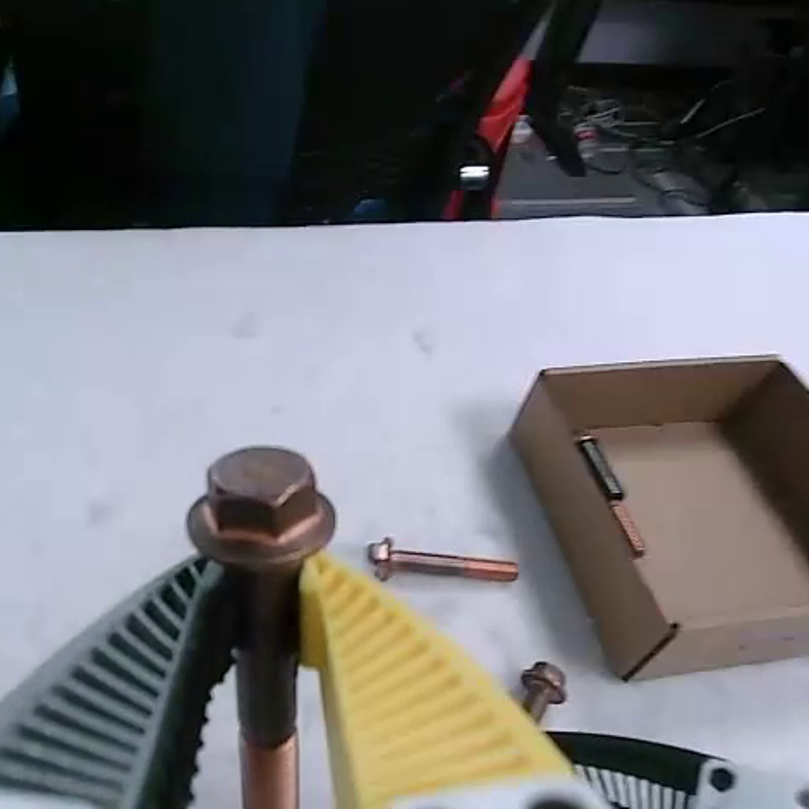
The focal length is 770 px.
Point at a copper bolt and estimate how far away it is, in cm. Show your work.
Pixel: (389, 559)
Edges: (369, 558), (507, 560)
Span in the image = sqrt((507 - 369)**2 + (560 - 558)**2) = 138 px
Real span ~ 7.0 cm
Depth = focal length * real span / span in the image = 770 * 7.0 / 138 = 39.1 cm
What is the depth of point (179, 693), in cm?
9.1
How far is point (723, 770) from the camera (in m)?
0.19
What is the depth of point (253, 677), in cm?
12.3
